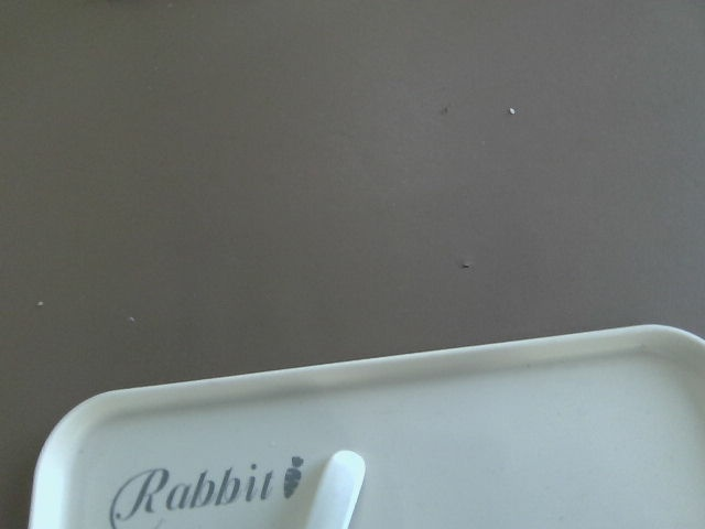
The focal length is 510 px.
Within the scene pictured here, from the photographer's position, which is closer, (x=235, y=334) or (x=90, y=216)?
(x=235, y=334)

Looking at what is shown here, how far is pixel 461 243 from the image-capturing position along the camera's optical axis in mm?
261

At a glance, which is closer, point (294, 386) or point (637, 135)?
point (294, 386)

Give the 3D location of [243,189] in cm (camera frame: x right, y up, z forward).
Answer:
(-6.1, 4.1, 28.5)

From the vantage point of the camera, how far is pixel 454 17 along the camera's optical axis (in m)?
0.317

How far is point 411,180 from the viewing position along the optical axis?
277 mm

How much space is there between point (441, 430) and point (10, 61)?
356mm

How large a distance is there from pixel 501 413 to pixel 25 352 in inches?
9.36

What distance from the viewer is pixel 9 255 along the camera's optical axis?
0.927 feet

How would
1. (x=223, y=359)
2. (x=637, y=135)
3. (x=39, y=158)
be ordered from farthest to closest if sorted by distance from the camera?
1. (x=39, y=158)
2. (x=637, y=135)
3. (x=223, y=359)

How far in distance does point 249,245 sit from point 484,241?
12.3cm

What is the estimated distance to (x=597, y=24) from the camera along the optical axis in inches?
11.99

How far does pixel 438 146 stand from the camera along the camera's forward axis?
0.931 ft

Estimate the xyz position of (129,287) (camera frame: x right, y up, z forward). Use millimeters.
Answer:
(-118, -13, 269)

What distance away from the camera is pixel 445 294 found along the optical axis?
0.827ft

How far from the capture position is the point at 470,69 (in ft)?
0.987

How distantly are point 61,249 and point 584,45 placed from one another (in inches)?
12.66

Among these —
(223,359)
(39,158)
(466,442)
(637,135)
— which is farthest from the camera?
(39,158)

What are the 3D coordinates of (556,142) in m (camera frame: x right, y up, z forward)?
(0.111, 0.065, 0.278)

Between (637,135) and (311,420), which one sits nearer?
(311,420)

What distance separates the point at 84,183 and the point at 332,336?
174 millimetres

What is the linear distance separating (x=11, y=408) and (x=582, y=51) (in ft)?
1.195

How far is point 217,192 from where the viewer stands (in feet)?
0.936
